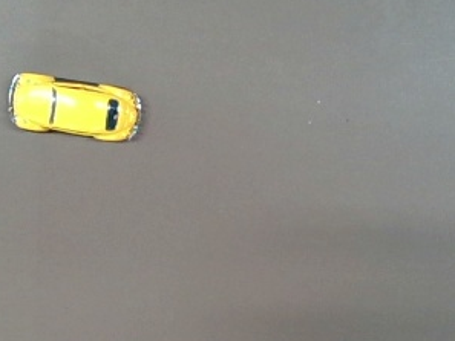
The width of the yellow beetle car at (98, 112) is 4.4 centimeters.
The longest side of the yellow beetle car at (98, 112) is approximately 11.4 centimeters.
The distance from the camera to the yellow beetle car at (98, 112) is 49.3 centimeters.
